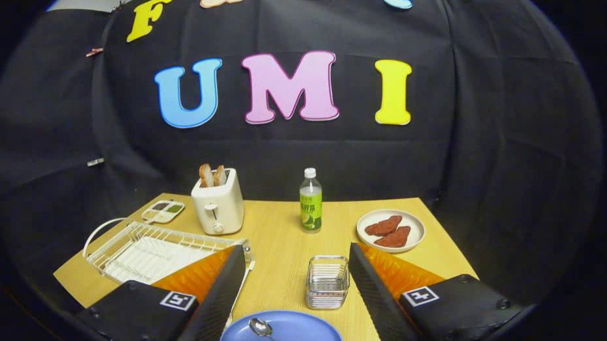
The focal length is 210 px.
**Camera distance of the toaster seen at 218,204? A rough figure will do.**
Around 55 cm.

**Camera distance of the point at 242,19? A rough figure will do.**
Around 60 cm.

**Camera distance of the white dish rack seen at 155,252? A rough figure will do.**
Around 46 cm.

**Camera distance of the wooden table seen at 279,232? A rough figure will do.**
Around 62 cm.

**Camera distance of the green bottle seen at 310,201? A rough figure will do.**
Around 56 cm.

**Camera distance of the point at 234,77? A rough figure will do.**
Around 70 cm.

